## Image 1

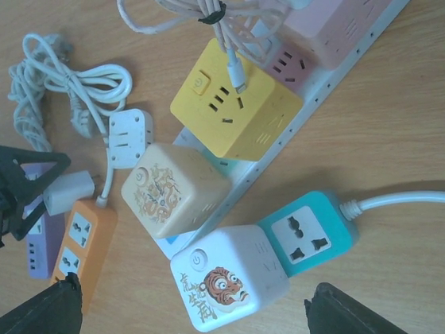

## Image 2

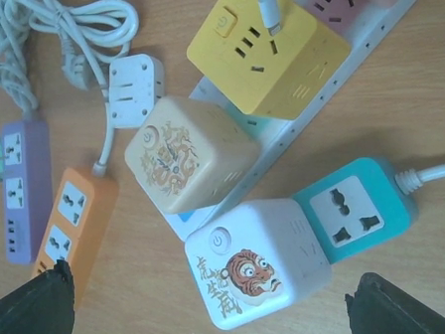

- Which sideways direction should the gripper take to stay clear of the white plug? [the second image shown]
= right
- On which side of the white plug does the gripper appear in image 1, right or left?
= right
